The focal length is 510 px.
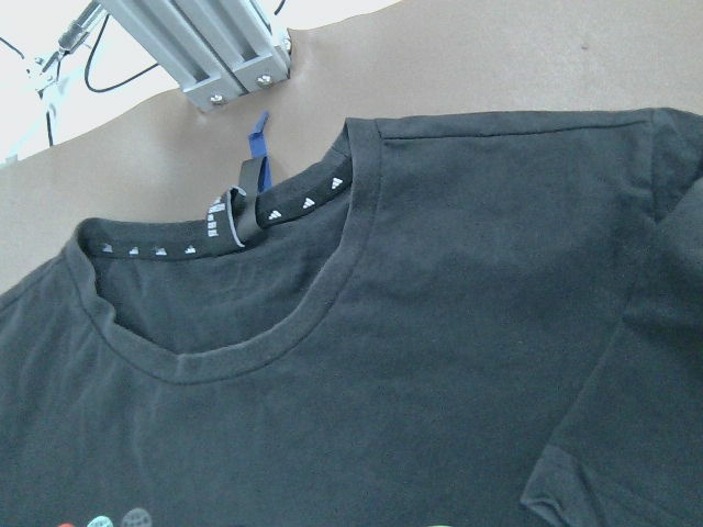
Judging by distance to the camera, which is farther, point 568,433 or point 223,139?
point 223,139

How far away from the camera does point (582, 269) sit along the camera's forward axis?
0.218m

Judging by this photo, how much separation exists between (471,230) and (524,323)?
0.164ft

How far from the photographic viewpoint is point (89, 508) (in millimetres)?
261

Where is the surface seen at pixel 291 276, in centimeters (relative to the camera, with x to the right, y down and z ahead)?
(-3.2, 0.7, 26.6)

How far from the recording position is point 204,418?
0.255 m

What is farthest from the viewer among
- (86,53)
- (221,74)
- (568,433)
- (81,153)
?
(86,53)

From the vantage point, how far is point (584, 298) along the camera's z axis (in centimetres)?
21.5

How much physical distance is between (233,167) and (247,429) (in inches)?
5.91

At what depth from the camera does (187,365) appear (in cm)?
26.5

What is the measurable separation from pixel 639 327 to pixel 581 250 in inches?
1.55

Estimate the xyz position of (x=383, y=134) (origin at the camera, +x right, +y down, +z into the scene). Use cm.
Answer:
(1.6, -6.6, 26.5)

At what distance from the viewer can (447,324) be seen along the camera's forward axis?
0.231 metres

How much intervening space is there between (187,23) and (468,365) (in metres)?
0.221

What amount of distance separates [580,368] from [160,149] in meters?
0.271

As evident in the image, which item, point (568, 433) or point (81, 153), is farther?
point (81, 153)

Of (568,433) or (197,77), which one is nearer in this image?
(568,433)

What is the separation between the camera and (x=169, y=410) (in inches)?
10.34

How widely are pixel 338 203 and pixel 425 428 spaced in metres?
0.122

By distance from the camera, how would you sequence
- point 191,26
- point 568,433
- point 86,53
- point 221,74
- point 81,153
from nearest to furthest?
point 568,433
point 191,26
point 221,74
point 81,153
point 86,53

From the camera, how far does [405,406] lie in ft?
0.743

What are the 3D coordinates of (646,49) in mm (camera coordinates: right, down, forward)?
(142, -103, 245)

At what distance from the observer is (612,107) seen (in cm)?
24.2
